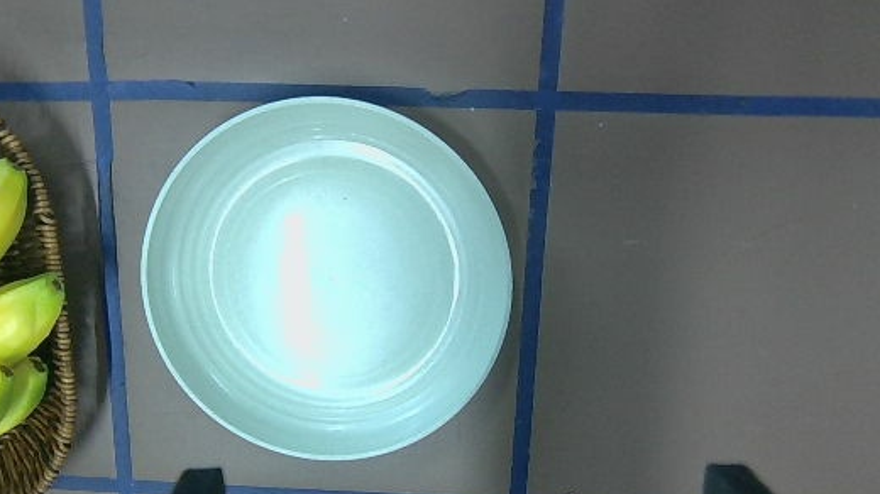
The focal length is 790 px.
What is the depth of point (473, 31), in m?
0.407
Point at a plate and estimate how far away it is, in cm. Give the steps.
Position in the image: (327, 278)
Endpoints: (141, 277), (510, 277)
Size in the image = 510 − 141 = 369 px
Real size ≈ 19.6 cm
Depth = focal length × real size ÷ size in the image = 790 × 19.6 ÷ 369 = 42.0 cm
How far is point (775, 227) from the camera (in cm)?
42.3
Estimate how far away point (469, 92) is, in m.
0.414
